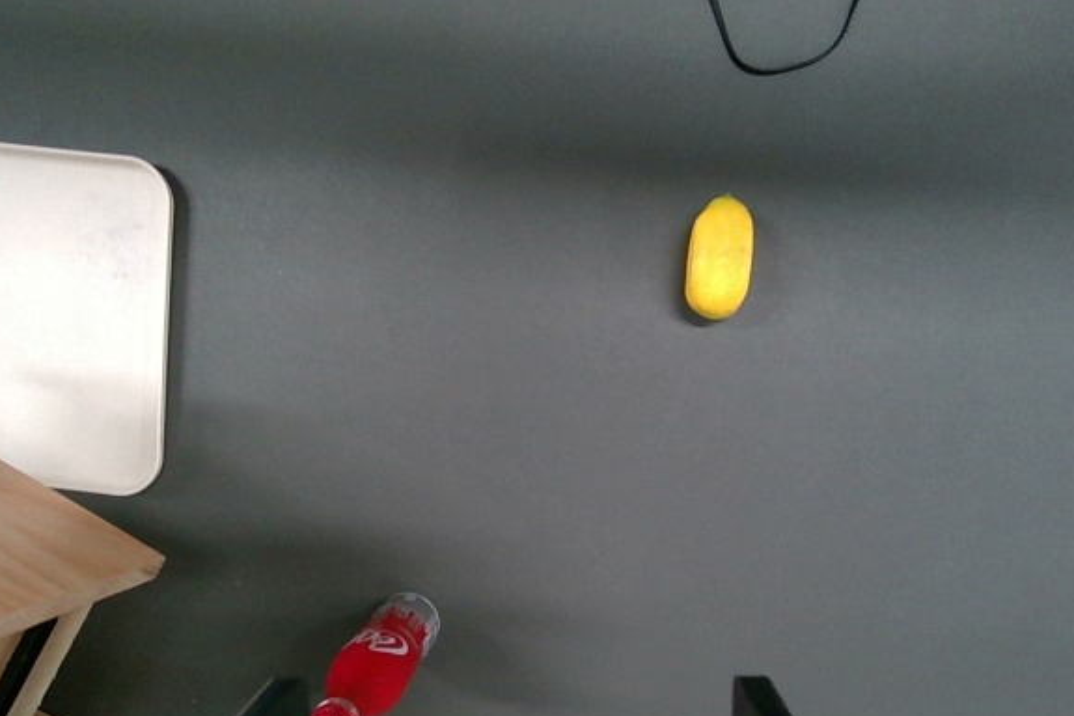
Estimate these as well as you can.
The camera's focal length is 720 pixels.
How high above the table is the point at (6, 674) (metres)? 0.238
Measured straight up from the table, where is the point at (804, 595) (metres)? 0.000
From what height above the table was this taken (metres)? 0.575
